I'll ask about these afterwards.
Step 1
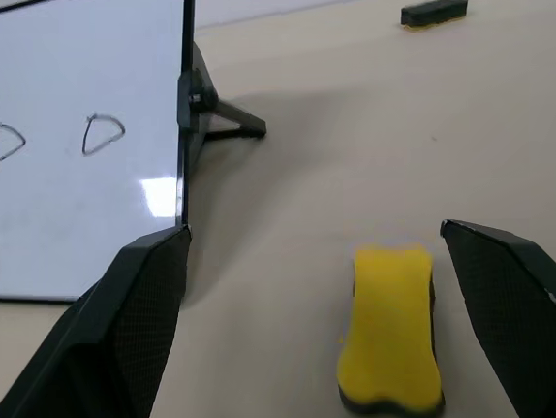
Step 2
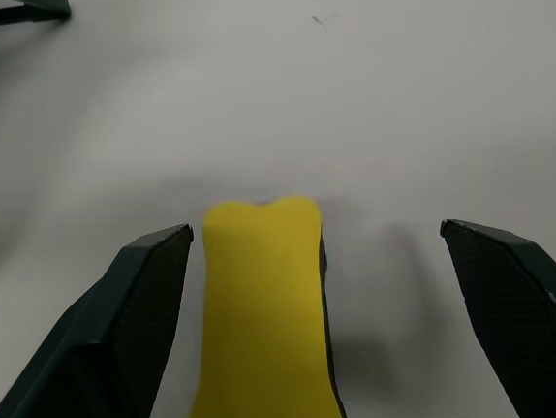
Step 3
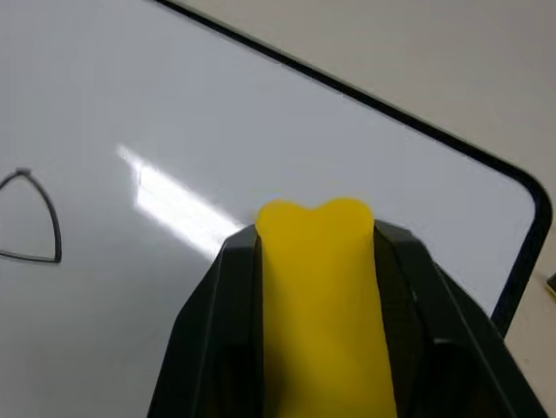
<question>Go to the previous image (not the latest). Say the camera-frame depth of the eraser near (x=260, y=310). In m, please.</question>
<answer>0.093 m.</answer>
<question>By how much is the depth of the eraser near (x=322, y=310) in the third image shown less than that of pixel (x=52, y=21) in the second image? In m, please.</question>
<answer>0.077 m.</answer>
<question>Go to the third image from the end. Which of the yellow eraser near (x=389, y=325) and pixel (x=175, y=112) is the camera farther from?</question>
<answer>Pixel (x=175, y=112).</answer>
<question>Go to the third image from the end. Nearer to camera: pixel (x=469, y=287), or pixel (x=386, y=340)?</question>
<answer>Pixel (x=469, y=287).</answer>
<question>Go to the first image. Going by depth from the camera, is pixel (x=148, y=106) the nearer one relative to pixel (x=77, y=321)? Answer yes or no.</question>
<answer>No.</answer>
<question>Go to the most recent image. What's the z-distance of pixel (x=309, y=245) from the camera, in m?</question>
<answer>0.094 m.</answer>
